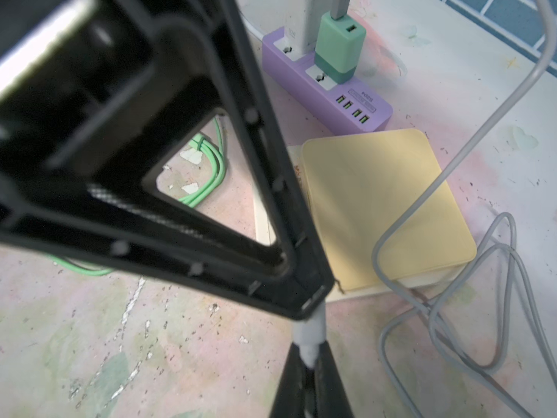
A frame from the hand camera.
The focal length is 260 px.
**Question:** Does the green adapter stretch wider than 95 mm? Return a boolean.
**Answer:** False

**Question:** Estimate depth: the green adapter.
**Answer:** About 232 mm.

